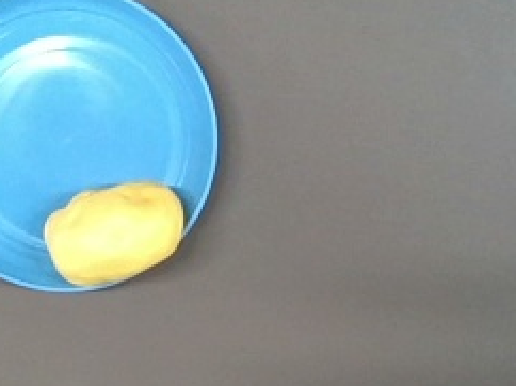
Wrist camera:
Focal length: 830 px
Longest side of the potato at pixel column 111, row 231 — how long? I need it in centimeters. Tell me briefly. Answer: It's about 8.6 cm long.
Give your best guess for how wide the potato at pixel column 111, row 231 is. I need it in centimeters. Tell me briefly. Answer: Probably around 5.8 cm.
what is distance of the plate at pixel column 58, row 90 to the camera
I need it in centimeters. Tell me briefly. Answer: Somewhere near 54.9 cm.
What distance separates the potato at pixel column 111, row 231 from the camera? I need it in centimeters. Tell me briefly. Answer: Maybe 51.2 cm.
